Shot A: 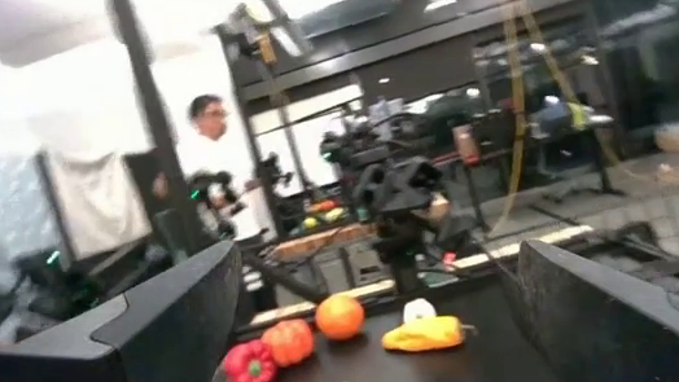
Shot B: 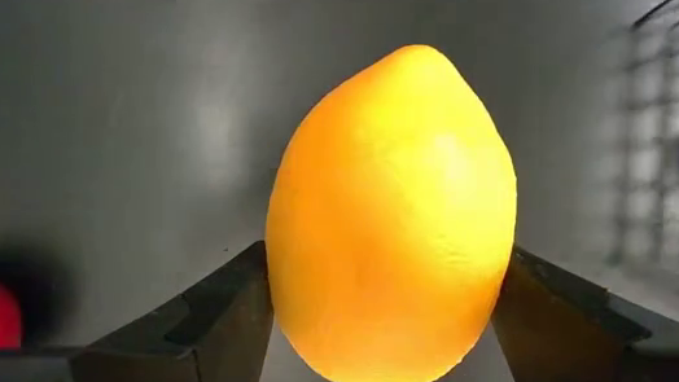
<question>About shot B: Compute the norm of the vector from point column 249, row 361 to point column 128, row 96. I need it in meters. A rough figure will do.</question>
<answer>0.2</answer>
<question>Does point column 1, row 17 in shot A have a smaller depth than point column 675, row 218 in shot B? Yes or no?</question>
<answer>no</answer>
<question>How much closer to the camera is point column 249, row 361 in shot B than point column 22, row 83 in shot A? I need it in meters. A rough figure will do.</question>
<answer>3.4</answer>
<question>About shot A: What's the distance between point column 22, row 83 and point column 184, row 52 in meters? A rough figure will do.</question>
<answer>1.3</answer>
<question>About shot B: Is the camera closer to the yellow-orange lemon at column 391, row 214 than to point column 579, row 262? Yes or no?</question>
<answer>yes</answer>
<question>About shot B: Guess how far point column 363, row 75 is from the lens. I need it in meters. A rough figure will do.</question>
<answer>0.1</answer>
